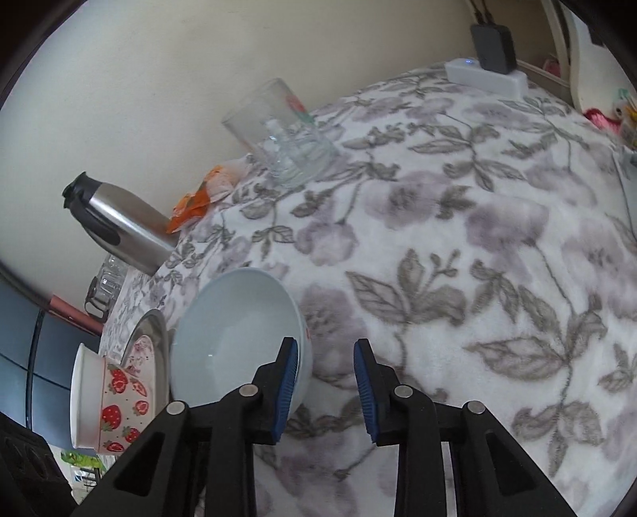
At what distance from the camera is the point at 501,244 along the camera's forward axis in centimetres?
12.3

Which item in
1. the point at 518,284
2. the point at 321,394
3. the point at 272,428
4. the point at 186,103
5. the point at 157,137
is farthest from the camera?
the point at 157,137

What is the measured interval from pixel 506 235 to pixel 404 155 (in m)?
0.124

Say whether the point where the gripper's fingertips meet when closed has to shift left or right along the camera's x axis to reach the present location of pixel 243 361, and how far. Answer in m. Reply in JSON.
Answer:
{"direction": "left", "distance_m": 0.060}

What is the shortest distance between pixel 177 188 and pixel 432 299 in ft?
2.029

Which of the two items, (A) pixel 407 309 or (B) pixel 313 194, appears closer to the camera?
(A) pixel 407 309

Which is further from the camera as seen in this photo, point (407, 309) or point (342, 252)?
point (342, 252)

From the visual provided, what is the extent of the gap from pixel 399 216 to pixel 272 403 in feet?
0.501

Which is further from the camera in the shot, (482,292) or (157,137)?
(157,137)

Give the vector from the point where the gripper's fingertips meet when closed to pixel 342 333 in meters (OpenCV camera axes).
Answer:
(0.011, -0.002, 0.029)

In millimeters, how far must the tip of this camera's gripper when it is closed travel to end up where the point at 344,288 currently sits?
55

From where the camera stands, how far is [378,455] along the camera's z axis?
0.363ft

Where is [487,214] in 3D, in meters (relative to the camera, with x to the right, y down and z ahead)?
(0.112, -0.045, 0.135)

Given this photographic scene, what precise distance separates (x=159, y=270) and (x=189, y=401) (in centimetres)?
34.4

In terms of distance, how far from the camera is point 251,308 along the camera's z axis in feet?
0.564

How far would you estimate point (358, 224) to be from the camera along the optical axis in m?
0.190

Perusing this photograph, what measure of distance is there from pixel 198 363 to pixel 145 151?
0.539 meters

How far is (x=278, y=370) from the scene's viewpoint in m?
0.091

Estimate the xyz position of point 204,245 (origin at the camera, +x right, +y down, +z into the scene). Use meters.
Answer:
(-0.172, -0.051, 0.324)

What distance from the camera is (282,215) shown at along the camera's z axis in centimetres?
24.8

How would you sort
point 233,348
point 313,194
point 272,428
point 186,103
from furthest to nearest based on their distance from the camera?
1. point 186,103
2. point 313,194
3. point 233,348
4. point 272,428

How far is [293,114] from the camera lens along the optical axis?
0.201m

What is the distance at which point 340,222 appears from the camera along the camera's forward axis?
0.203m

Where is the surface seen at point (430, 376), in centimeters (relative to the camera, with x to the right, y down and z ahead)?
(5.8, 5.2, 11.7)

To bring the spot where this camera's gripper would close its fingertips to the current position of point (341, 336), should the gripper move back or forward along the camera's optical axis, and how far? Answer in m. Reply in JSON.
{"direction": "forward", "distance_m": 0.028}

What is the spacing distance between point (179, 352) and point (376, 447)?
0.152 m

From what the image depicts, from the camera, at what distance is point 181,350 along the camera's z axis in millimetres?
159
